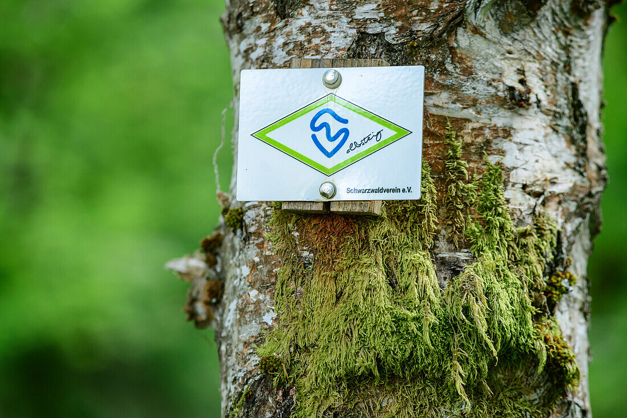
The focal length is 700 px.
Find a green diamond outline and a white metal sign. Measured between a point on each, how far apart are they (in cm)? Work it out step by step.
Green diamond outline: at (346, 162), depth ~ 45.8 cm
White metal sign: at (330, 133), depth ~ 45.9 cm
Difference in the image plane ~ 2.1 cm
Depth difference = 45.9 - 45.8 = 0.1 cm
Straight-line distance = sqrt(difference in the image plane**2 + depth difference**2) = sqrt(2.1**2 + 0.1**2) = 2.1 cm
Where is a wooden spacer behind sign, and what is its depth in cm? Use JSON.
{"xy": [338, 204], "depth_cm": 45.6}
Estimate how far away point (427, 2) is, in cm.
47.6
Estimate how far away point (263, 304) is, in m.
0.484
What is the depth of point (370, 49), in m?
0.478
